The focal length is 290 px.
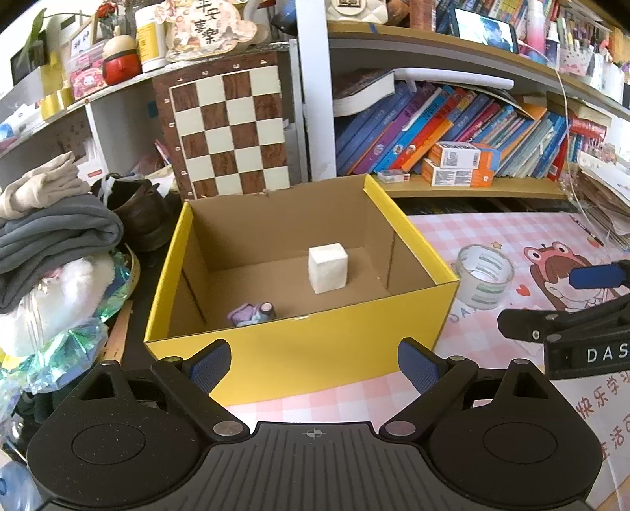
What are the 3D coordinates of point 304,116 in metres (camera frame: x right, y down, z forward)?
(-0.017, -0.232, 0.395)

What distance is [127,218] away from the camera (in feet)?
1.106

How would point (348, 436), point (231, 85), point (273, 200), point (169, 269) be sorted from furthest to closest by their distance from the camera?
point (273, 200)
point (231, 85)
point (169, 269)
point (348, 436)

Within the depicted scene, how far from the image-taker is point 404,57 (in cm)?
51.2

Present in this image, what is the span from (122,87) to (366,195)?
18.41 inches

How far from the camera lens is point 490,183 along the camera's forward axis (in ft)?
1.671

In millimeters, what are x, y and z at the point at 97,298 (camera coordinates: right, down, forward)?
(-263, 33, 281)

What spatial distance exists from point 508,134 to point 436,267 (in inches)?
20.13

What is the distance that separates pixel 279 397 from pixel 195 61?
468 mm

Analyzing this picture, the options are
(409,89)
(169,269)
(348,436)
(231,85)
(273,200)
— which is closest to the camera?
(348,436)

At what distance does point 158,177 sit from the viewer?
20.25 inches

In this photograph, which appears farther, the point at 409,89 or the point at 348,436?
the point at 409,89

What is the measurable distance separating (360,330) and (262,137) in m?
0.244

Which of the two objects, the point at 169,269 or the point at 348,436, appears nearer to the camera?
the point at 348,436

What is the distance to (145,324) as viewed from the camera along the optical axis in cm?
31.5

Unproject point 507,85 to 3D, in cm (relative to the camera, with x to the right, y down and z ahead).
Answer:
(32.7, -32.0, 34.5)

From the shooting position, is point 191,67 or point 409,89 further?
point 409,89

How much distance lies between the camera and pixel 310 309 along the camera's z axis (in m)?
0.351

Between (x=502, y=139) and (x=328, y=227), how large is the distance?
462 mm

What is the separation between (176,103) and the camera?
0.883 ft

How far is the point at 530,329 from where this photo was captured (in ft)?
0.403

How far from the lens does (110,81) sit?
1.078 ft

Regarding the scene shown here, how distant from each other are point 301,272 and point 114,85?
47.4 cm
